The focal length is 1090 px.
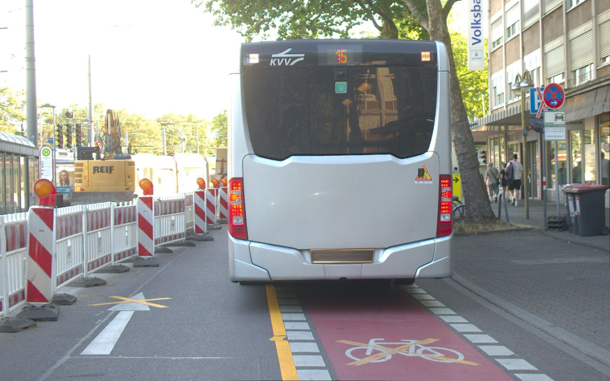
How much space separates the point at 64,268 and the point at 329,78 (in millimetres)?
3497

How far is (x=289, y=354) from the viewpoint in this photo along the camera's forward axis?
9.46m

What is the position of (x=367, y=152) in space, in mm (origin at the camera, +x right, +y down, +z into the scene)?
(684, -363, 11583)

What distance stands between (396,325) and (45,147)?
2893cm

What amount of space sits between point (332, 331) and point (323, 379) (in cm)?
258

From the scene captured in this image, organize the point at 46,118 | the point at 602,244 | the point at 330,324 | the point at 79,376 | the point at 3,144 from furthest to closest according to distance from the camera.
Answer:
the point at 46,118 → the point at 3,144 → the point at 602,244 → the point at 330,324 → the point at 79,376

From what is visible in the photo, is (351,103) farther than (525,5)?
No

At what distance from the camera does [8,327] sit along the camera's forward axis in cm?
1055

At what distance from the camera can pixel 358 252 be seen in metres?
11.6

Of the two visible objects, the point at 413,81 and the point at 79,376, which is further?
the point at 413,81

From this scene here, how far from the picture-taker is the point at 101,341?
397 inches

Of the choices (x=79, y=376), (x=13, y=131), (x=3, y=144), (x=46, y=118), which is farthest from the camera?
(x=46, y=118)

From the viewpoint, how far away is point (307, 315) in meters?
12.0

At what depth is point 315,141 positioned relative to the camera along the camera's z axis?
11594 mm

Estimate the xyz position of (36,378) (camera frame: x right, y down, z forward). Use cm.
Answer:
(-201, 144, 822)

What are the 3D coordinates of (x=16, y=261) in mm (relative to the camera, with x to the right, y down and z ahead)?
(-2952, 766, 11226)

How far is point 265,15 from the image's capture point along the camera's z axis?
4013 centimetres

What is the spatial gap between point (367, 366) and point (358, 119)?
11.5 feet

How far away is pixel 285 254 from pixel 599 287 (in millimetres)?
5008

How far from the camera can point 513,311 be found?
1263 cm

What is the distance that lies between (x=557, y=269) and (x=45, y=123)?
1085 inches

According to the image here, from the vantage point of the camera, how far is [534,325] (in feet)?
37.9
